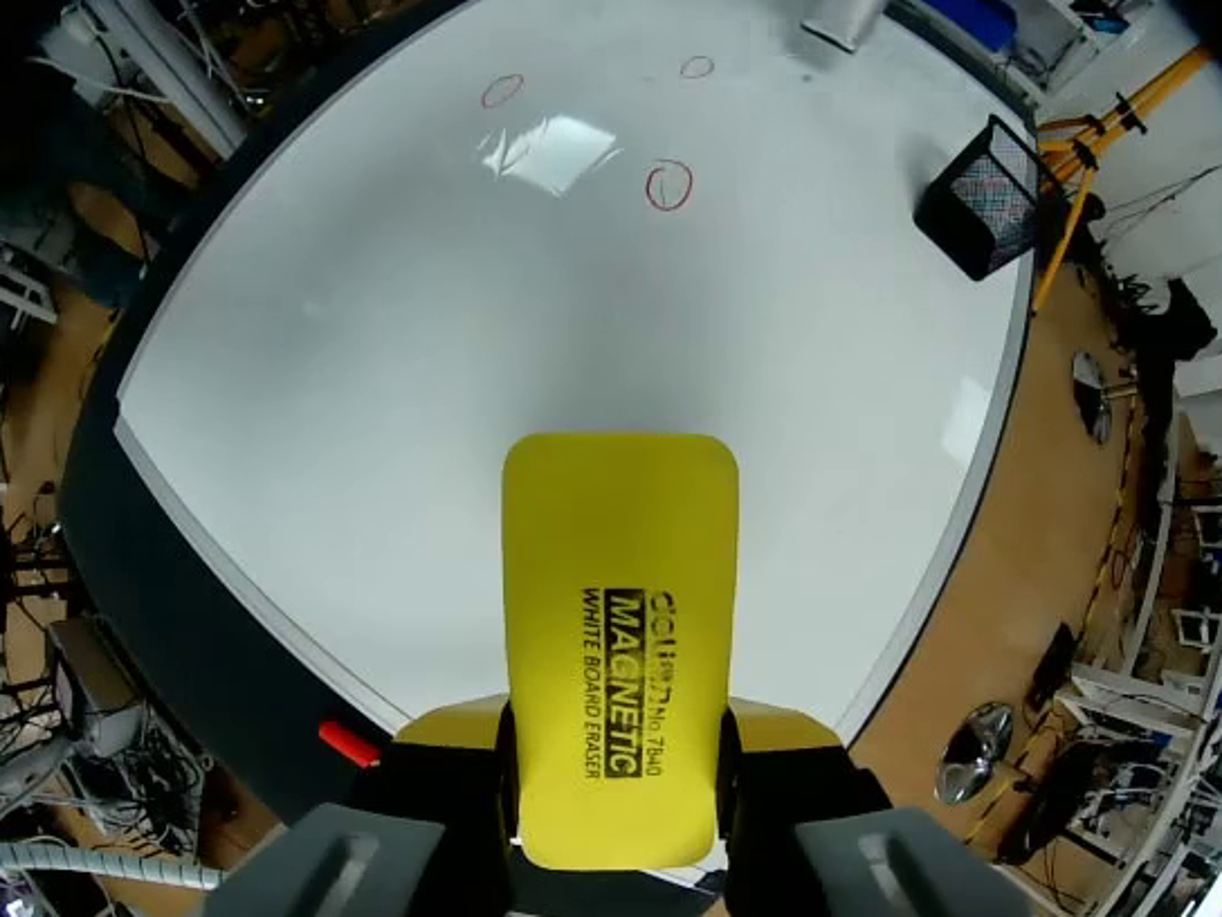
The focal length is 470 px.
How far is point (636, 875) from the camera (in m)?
0.224
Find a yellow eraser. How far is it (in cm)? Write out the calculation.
Location: (623, 580)
Opposite edges: (506, 651), (731, 651)
Size in the image = 731 - 506 = 225 px
True size ≈ 4.7 cm
Distance from the camera = focal length · true size / size in the image = 470 · 4.7 / 225 = 9.8 cm
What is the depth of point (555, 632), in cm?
9.4
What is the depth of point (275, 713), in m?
0.220
